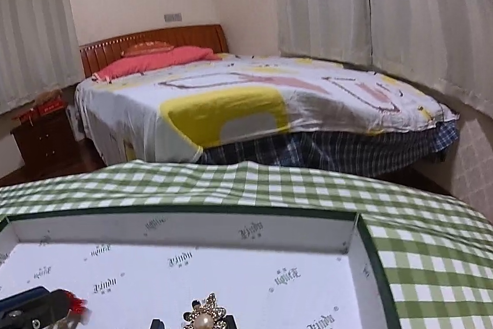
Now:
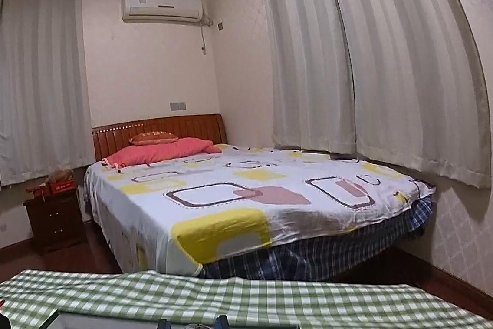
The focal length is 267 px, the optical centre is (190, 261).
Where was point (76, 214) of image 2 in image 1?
[68, 135]
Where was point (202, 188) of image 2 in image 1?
[200, 78]
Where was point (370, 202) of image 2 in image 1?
[395, 109]
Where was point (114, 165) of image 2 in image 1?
[105, 78]
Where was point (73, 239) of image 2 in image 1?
[67, 160]
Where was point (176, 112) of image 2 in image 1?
[171, 23]
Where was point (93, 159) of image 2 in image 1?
[83, 76]
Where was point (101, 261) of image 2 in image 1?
hidden
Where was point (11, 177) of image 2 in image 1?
out of view
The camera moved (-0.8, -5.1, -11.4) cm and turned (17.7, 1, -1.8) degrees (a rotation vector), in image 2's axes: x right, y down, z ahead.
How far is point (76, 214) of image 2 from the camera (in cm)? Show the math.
Match in image 1: (68, 135)
Lens distortion: too large to triangulate
Depth: about 198.5 cm
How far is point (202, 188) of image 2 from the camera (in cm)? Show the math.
Match in image 1: (200, 78)
Lens distortion: too large to triangulate
Depth: about 76.7 cm
